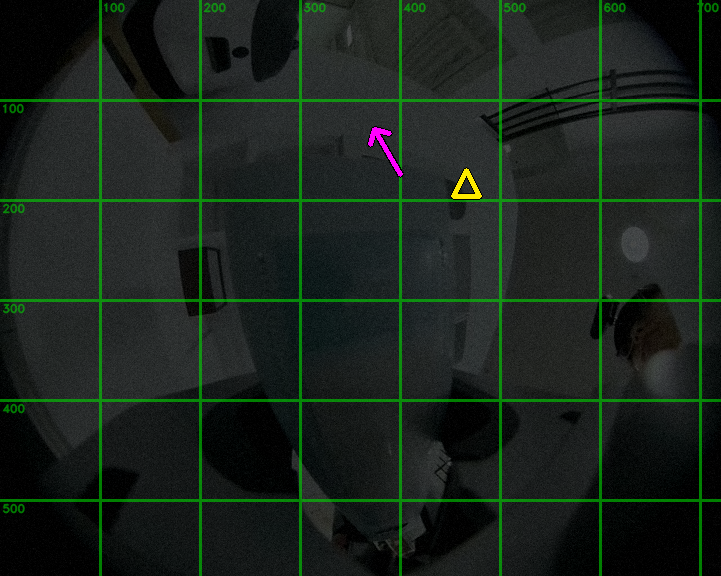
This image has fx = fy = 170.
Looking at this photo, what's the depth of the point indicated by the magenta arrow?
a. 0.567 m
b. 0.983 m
a. 0.567 m
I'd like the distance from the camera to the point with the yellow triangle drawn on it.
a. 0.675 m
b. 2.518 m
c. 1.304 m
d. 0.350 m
a. 0.675 m
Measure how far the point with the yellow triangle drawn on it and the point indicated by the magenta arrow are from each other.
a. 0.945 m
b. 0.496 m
b. 0.496 m
